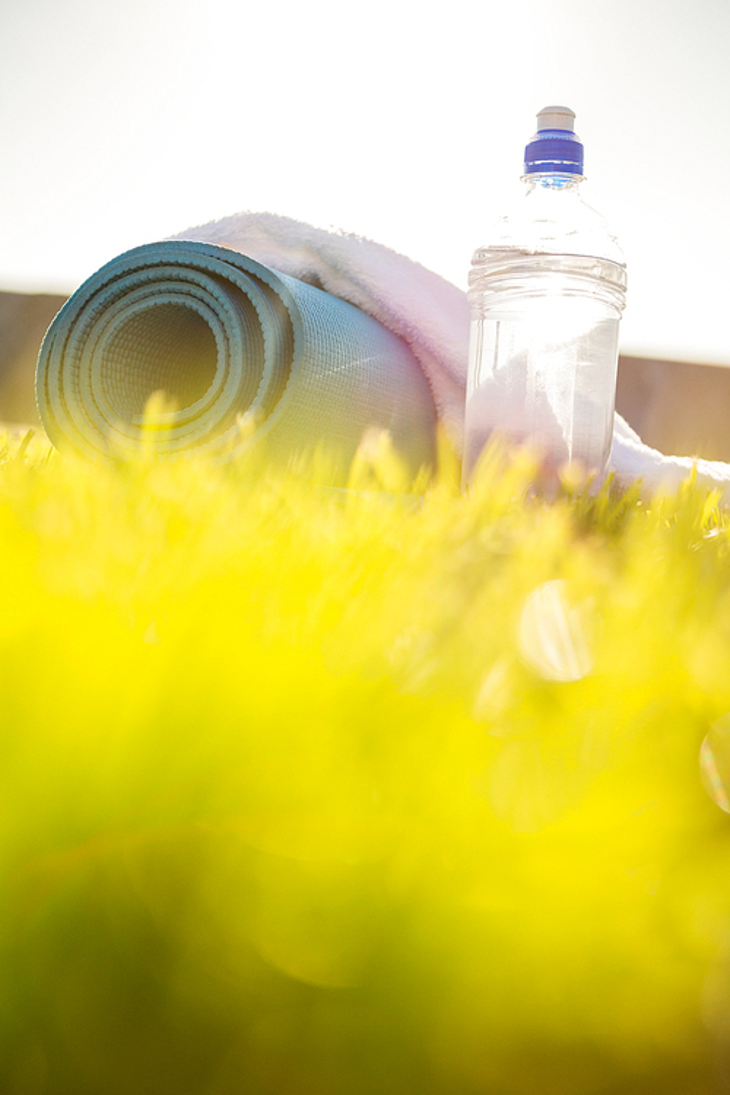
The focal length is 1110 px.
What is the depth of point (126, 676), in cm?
27.6
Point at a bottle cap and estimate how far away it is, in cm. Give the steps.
Position in the image: (554, 145)
Endpoints: (551, 171), (559, 107)
Size in the image = sqrt((559 - 551)^2 + (171 - 107)^2) = 64 px
True size ≈ 3.3 cm
Distance from the camera = focal length * true size / size in the image = 1110 * 3.3 / 64 = 57.2 cm
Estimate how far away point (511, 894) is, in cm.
26.8
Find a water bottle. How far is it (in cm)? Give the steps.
Position in the image: (545, 317)
Endpoints: (542, 478), (556, 107)
Size in the image = sqrt((556 - 542)^2 + (478 - 107)^2) = 371 px
True size ≈ 20.7 cm
Distance from the camera = focal length * true size / size in the image = 1110 * 20.7 / 371 = 61.9 cm
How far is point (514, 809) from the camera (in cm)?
26.9
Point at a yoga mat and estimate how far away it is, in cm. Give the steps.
Position in the image: (227, 365)
Endpoints: (45, 339), (428, 392)
Size in the image = sqrt((428 - 45)^2 + (392 - 339)^2) = 387 px
True size ≈ 21.8 cm
Distance from the camera = focal length * true size / size in the image = 1110 * 21.8 / 387 = 62.5 cm
